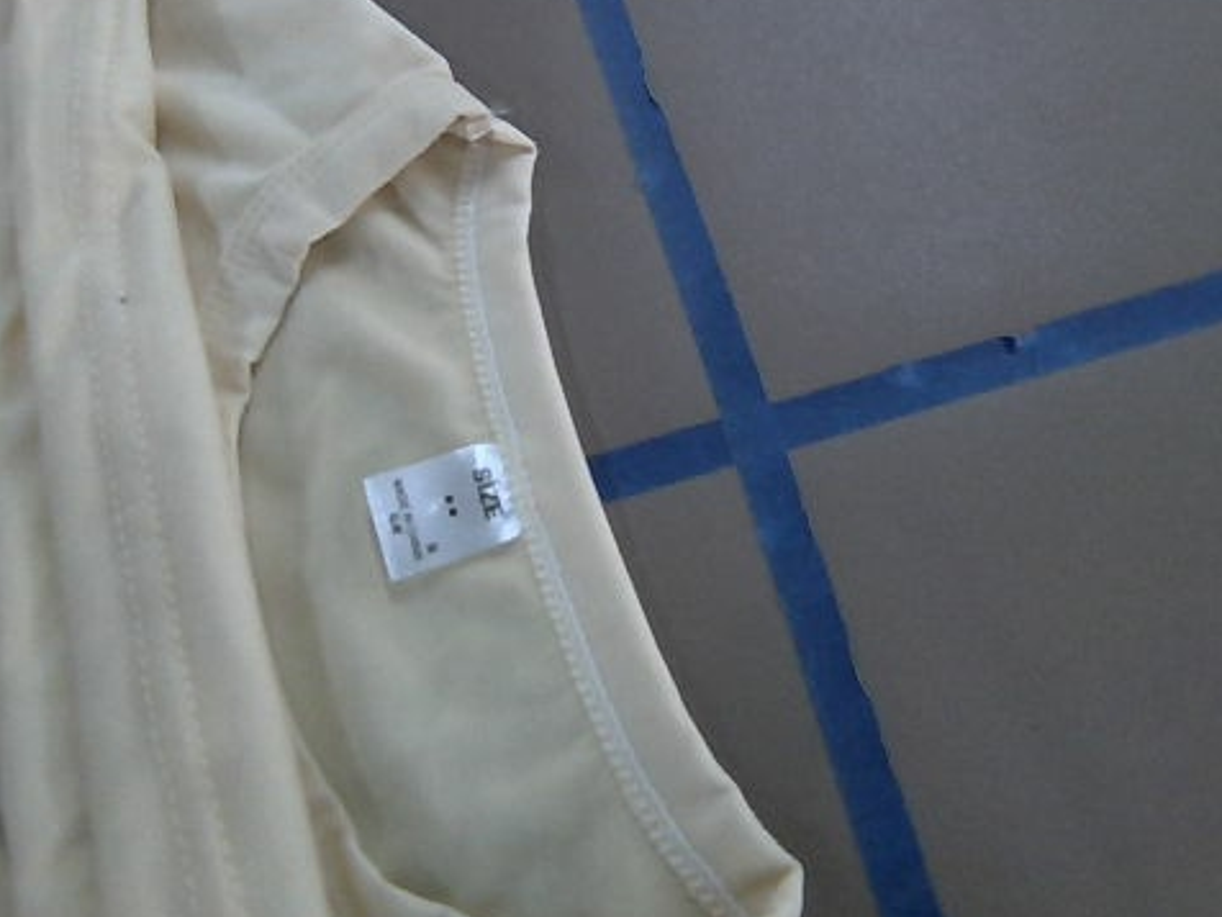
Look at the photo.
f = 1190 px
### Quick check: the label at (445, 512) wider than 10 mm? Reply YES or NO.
YES

